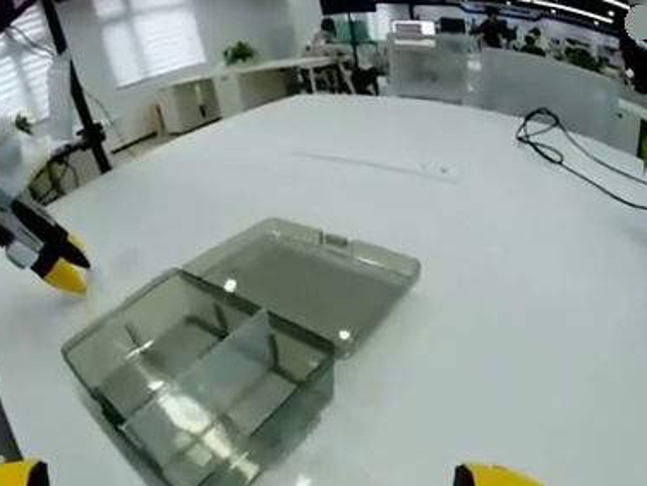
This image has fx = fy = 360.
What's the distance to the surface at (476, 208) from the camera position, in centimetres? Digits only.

42.5

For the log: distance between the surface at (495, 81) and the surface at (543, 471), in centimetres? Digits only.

110.2

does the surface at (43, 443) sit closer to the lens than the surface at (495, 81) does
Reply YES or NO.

YES

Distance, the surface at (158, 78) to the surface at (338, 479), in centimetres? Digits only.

531.4

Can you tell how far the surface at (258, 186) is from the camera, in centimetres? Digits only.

53.1

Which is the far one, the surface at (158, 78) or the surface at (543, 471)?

surface at (158, 78)

